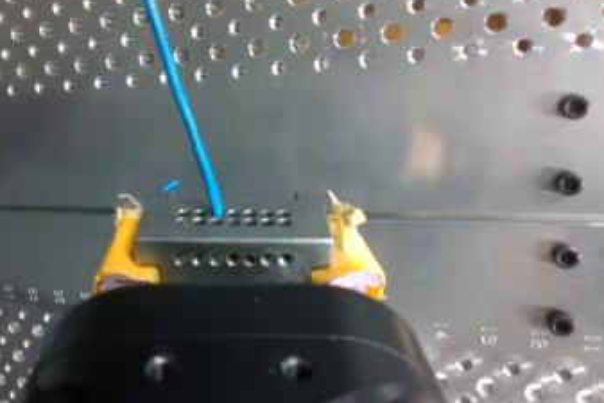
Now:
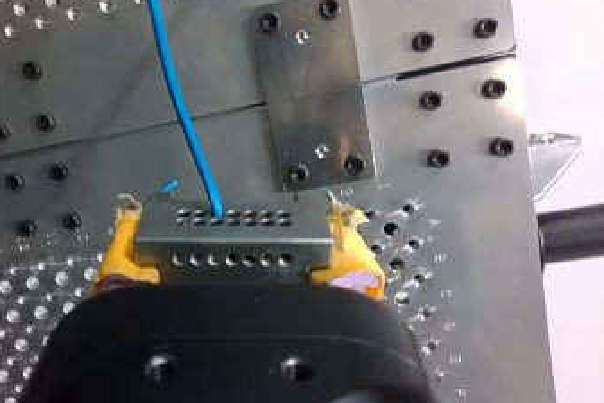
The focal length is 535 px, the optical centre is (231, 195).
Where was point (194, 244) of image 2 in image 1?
moved
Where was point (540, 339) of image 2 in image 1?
out of view
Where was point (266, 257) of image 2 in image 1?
moved
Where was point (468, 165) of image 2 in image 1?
out of view
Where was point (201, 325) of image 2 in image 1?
on the gripper
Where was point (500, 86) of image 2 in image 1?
out of view
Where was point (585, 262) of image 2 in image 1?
out of view
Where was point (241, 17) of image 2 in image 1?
out of view
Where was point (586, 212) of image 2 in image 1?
out of view
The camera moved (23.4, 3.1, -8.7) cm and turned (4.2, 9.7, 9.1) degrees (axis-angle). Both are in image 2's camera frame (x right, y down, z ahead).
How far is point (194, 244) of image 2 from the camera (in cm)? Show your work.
Same point in image 1: it moved, so can't triangulate
Depth ≈ 11.8 cm
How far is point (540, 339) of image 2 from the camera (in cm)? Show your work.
Same point in image 1: out of view, so can't triangulate
Depth ≈ 29.1 cm
